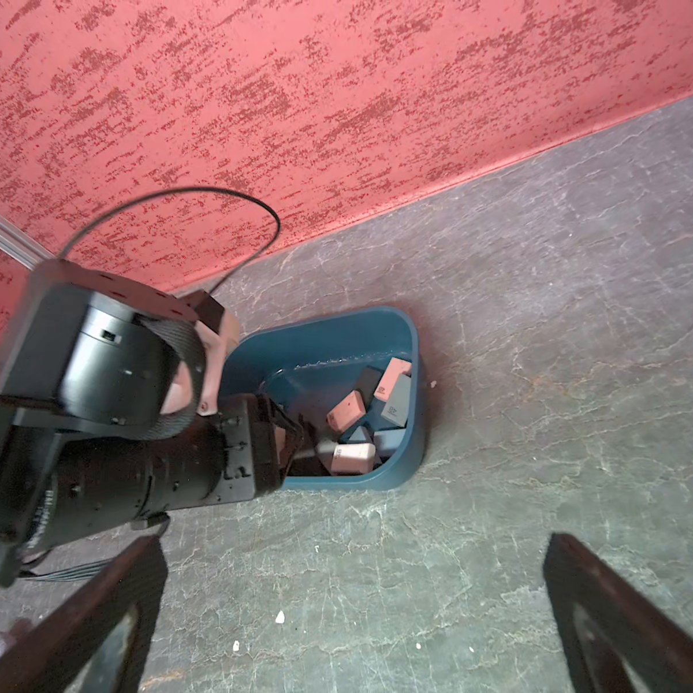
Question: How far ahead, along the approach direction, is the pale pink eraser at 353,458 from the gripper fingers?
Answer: 210 mm

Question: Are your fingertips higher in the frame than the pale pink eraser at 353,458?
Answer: no

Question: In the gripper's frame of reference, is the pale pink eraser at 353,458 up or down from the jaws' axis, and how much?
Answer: down 160 mm

